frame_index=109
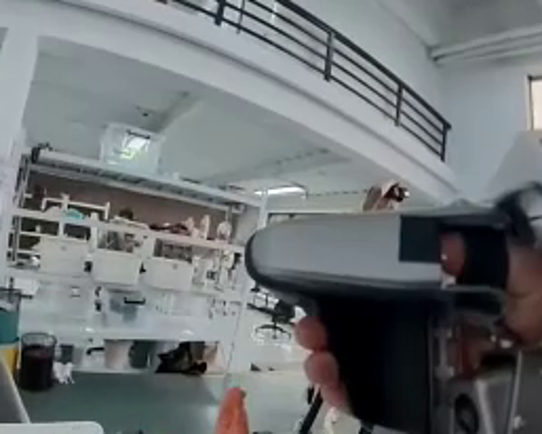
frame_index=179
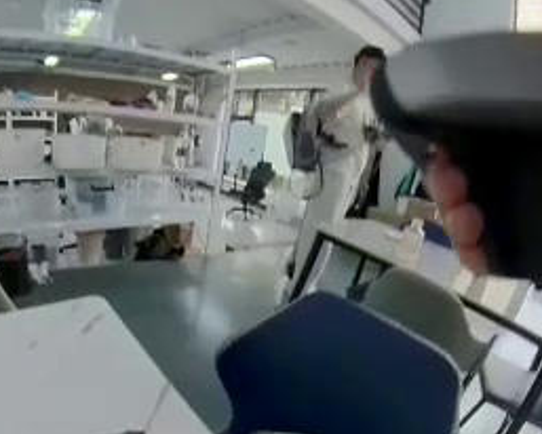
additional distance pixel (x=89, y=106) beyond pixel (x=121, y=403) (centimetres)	153
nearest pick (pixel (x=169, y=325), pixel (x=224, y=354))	pixel (x=224, y=354)
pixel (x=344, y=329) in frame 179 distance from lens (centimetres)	50
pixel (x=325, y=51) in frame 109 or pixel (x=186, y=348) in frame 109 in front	pixel (x=186, y=348) in frame 109
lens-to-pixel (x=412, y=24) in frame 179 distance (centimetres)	438
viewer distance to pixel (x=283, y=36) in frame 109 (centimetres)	316
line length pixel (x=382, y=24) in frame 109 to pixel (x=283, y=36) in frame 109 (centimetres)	209
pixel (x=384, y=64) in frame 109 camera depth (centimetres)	431
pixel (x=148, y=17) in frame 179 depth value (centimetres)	385
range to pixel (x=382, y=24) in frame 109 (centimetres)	435
